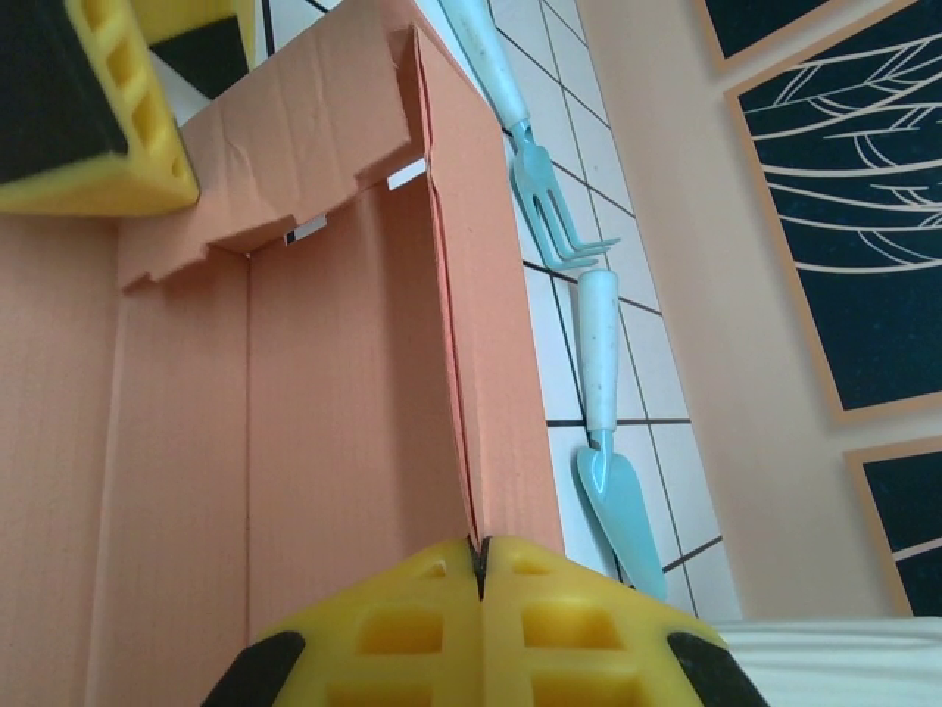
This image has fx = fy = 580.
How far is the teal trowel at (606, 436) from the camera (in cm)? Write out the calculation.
Physical size ≈ 18.0 cm
Edges: (581, 276), (630, 579)
Size in the image = sqrt((630 - 581)^2 + (579 - 276)^2) = 307 px
Depth = focal length * physical size / size in the image = 580 * 18.0 / 307 = 34.0 cm
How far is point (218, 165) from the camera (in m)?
0.141
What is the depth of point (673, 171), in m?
0.577
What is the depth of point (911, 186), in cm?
45.9
